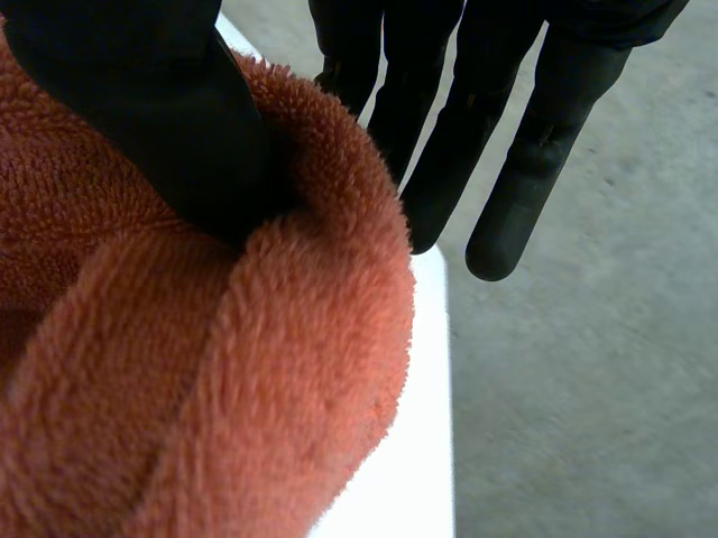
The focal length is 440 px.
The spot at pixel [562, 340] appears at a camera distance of 74.1 centimeters.
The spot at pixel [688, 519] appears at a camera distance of 90.2 centimeters.
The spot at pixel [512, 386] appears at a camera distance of 80.9 centimeters.
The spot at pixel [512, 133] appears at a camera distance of 59.4 centimeters.
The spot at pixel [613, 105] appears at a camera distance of 55.7 centimeters.
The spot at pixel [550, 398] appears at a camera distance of 80.7 centimeters.
